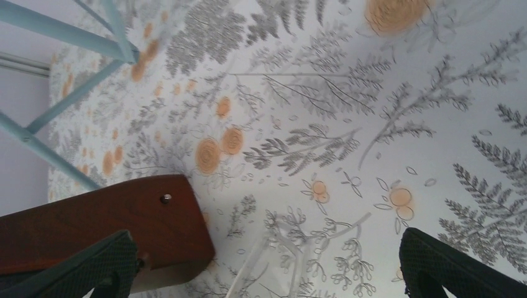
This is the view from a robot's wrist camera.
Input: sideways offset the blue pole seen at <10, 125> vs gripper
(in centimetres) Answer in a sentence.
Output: The left/right gap between the gripper fingers and the blue pole seen at <10, 125> measures 26.5 centimeters left.
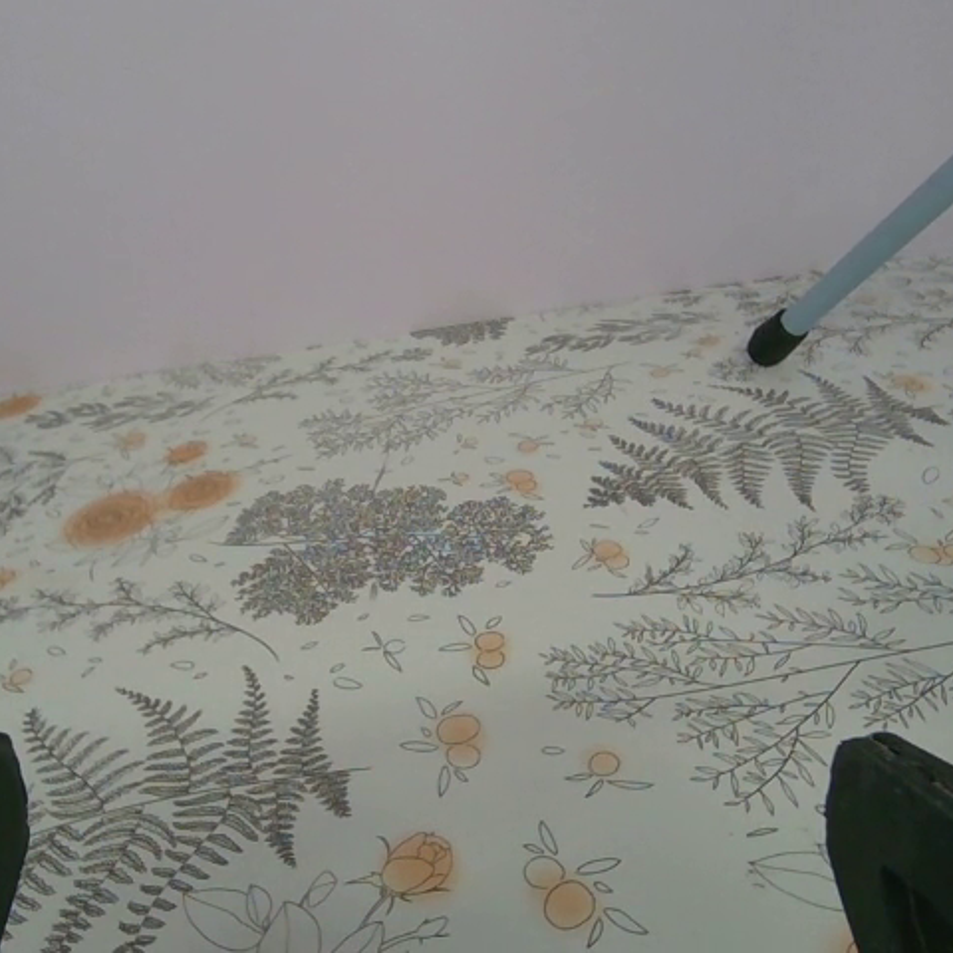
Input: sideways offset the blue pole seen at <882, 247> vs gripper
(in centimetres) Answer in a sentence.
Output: The left/right gap between the gripper fingers and the blue pole seen at <882, 247> measures 17.9 centimeters right.
